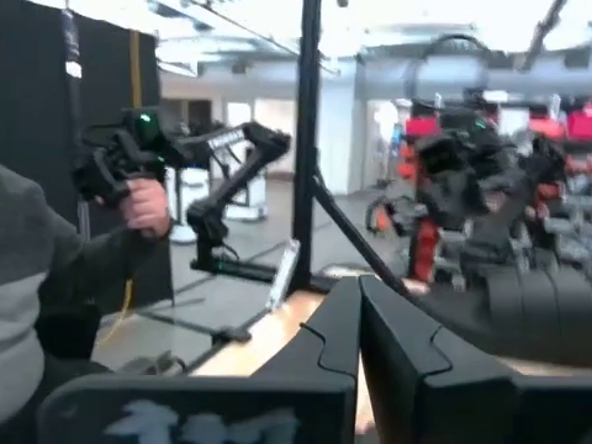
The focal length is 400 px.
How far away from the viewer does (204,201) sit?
0.877 m

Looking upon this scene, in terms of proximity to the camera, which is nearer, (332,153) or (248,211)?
(248,211)

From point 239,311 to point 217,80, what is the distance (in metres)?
3.401

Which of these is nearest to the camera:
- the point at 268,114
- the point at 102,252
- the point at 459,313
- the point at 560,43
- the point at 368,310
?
the point at 368,310

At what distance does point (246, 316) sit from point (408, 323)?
7.770 ft

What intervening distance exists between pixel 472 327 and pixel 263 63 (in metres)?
4.874

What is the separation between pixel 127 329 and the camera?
217.1cm

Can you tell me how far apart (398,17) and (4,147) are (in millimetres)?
3623

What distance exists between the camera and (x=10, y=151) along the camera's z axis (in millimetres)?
1845

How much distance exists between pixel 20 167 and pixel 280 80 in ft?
11.027

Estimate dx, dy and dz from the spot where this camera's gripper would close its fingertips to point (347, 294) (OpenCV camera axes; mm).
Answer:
(-5, -3, -20)

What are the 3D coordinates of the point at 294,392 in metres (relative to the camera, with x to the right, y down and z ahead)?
(0.000, 0.014, 0.033)

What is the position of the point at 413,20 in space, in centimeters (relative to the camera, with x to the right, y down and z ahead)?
(119.0, -203.5, 392.0)

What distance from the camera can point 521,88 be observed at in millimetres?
3907

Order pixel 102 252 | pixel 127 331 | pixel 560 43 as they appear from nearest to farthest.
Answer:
pixel 102 252, pixel 127 331, pixel 560 43

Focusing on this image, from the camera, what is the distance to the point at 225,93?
488.9 centimetres

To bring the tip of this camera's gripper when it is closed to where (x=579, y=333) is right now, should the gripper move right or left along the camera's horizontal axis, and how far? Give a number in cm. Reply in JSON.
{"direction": "right", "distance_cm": 19.6}

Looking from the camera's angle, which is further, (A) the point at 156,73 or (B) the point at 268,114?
(B) the point at 268,114

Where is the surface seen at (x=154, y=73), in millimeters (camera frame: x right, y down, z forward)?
(-796, -841, 2283)

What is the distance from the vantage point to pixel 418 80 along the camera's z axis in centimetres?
441.6

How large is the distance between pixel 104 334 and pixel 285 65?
3659mm

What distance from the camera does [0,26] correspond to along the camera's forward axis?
1763mm

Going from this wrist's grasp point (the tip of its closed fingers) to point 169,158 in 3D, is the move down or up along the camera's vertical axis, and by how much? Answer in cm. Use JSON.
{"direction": "up", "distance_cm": 13.4}

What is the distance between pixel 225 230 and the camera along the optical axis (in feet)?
2.990

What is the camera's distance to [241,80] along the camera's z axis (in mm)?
4837

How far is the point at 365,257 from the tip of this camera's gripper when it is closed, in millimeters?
647
